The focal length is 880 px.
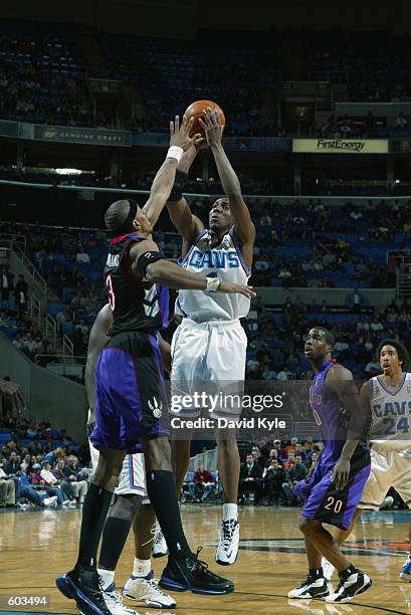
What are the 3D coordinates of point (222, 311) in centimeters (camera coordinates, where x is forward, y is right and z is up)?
(624, 12, -2)

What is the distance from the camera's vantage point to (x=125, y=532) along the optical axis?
200 inches

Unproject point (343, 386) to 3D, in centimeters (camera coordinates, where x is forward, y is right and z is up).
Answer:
(625, 98, -56)

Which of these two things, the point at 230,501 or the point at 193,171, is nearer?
the point at 230,501

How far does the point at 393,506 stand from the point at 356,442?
526 inches

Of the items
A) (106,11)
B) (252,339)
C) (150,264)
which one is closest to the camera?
(150,264)

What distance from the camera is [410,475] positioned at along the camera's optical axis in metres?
7.55

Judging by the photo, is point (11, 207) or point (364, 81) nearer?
point (11, 207)

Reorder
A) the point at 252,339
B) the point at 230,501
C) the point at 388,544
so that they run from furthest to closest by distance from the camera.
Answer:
the point at 252,339, the point at 388,544, the point at 230,501

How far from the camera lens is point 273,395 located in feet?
74.9

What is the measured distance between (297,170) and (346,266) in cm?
581

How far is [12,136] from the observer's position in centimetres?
3109

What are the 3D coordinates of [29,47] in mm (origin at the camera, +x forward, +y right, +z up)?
(35375, -7070, 10443)

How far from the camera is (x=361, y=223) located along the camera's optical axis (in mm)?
32281

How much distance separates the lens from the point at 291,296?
29.2 meters

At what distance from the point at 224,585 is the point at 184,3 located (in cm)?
3656

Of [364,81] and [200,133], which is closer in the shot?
[200,133]

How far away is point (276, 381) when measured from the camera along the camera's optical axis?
77.0ft

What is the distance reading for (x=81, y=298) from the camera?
26547 mm

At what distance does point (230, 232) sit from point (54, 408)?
18.5 metres

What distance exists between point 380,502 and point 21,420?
15890 millimetres

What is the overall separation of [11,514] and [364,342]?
1388 centimetres

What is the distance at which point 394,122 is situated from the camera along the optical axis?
34.5 m
